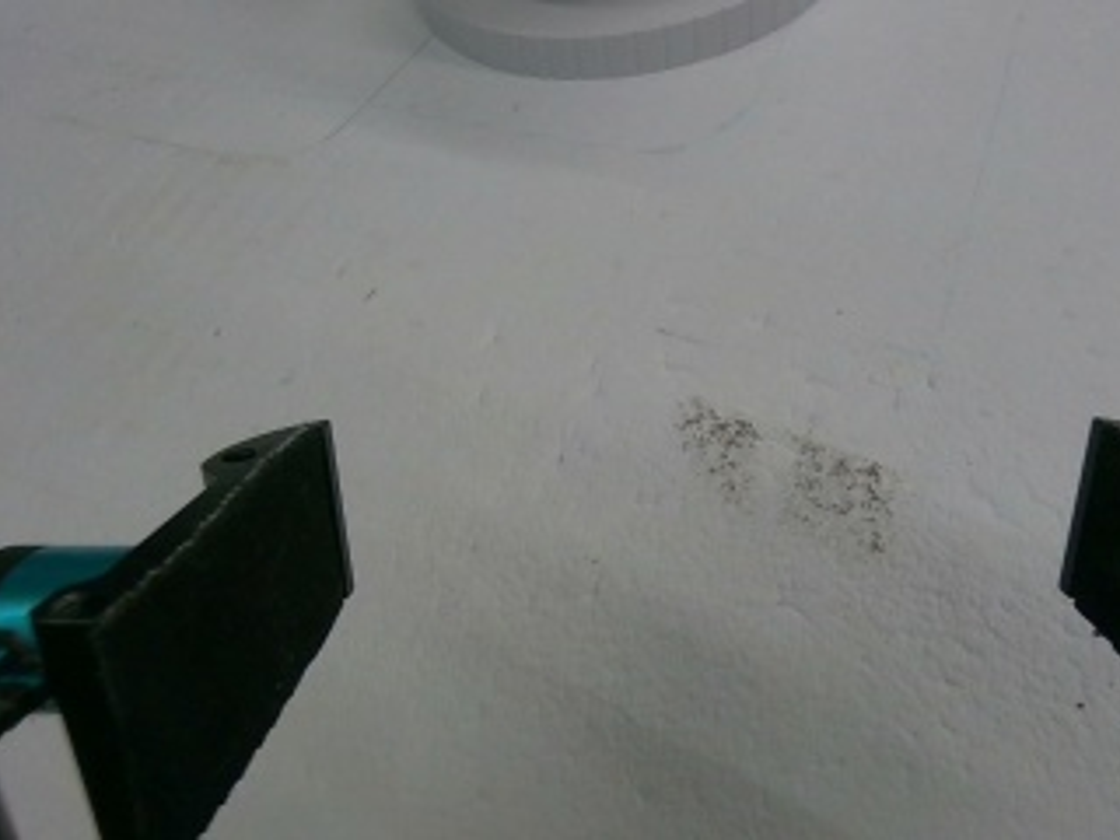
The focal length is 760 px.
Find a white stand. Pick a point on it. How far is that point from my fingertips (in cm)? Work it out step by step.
Where the fingertips would meet: pixel (681, 477), depth ≈ 11.2 cm
White stand: pixel (558, 40), depth ≈ 25.2 cm
Forward = object depth - fingertip depth = 25.2 - 11.2 = 14.0 cm
Right of the fingertips ≈ -3.0 cm
Down from the fingertips ≈ -13.5 cm
Distance = √(forward² + right² + down²) = √(14.0² + (-3.0)² + (-13.5)²) = 19.7 cm
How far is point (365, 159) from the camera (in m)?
0.247
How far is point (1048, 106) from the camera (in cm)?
22.1
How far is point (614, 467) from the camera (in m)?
0.173
